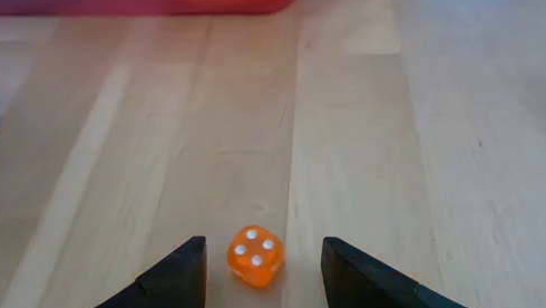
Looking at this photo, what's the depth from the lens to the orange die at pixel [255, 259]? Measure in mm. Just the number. 116
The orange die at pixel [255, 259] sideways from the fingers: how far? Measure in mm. 1 to the left
